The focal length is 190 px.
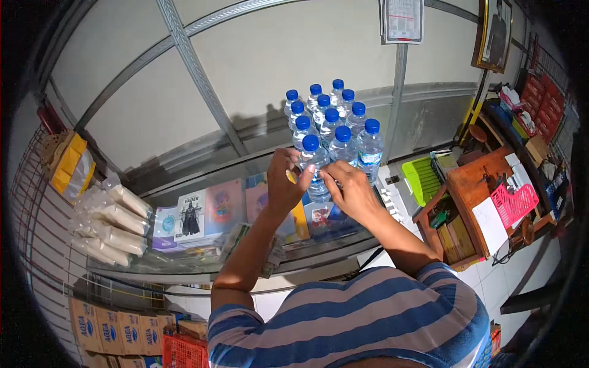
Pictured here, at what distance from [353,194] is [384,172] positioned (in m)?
1.663

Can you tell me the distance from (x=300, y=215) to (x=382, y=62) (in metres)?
1.097

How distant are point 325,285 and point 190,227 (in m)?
0.552

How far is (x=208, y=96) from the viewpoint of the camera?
953 mm

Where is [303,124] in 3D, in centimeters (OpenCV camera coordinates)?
(1.5, -11.1, 39.7)

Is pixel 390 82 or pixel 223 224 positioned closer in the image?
pixel 223 224

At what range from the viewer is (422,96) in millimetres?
1166

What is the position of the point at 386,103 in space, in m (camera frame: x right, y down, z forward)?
(0.642, -0.524, 1.175)

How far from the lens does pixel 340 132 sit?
0.359 meters

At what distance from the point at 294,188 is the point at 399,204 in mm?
1525

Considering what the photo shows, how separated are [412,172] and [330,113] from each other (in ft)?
4.124

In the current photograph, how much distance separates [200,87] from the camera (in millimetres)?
898

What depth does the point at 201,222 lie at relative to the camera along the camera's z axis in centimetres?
63.4

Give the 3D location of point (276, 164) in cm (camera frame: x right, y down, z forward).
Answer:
(-3.8, -2.2, 35.6)

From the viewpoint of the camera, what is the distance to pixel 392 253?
34.0 centimetres

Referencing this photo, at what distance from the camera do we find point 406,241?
0.315 meters

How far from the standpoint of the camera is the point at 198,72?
0.823 metres

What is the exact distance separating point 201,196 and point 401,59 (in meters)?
1.373

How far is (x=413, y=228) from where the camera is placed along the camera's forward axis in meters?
1.390
